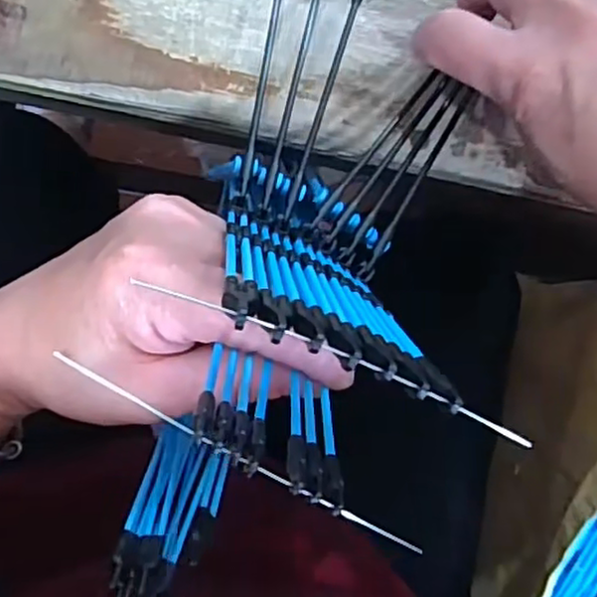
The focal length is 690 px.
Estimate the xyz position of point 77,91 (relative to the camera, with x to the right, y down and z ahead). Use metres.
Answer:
(-0.088, -0.082, 0.264)

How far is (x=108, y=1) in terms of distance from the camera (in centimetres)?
26.0

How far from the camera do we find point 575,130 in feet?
0.745

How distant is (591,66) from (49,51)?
0.636ft

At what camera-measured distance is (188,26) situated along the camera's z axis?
268 millimetres

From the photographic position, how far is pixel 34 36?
25.5cm

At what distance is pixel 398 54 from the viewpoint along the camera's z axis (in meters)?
0.283

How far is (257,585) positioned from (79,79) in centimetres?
21.7

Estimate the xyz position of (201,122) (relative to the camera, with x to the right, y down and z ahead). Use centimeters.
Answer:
(-4.0, -7.2, 27.6)

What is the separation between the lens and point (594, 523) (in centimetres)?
65.2

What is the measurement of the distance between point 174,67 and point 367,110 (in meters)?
0.081

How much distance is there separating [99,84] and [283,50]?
76mm

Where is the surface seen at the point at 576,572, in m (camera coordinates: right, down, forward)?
(0.248, 0.244, 0.650)

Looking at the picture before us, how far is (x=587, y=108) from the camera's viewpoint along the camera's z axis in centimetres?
22.2

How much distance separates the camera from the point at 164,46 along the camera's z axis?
266 millimetres

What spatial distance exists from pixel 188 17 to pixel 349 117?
7.6 cm

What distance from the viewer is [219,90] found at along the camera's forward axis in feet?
0.890
